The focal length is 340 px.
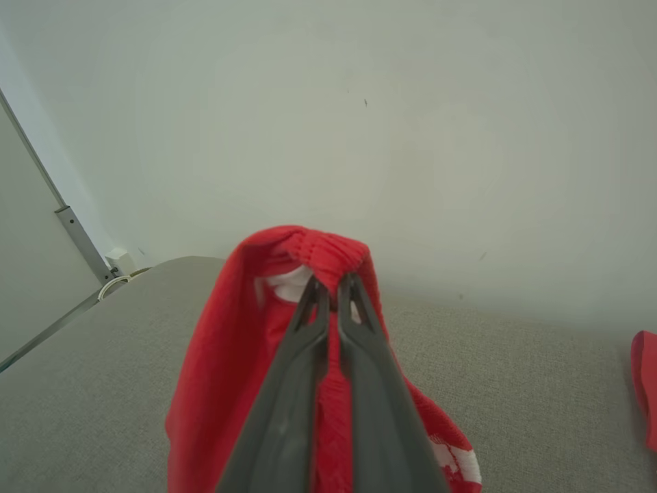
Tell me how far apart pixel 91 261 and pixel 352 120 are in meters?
1.02

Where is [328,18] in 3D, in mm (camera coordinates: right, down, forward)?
(0, -311, 452)

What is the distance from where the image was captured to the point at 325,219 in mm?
627

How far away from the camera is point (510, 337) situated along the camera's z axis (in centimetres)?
38.0

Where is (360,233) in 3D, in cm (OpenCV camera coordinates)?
(5.8, -2.3, 60.1)

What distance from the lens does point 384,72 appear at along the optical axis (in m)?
0.45

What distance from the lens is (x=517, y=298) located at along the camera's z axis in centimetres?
51.9

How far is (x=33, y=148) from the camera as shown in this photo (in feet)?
3.15

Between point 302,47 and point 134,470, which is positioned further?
point 302,47

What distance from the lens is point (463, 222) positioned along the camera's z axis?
50.1 centimetres

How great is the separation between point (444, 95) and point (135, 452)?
1.737 feet

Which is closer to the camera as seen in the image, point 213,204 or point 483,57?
point 483,57

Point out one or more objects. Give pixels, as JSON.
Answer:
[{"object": "garment", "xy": [215, 383]}]

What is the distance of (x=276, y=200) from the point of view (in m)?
0.66

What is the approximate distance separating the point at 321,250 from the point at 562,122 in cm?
41.8

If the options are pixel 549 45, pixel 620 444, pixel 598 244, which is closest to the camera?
pixel 620 444

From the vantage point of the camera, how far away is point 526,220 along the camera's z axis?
454mm

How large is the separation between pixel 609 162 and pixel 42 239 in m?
1.31
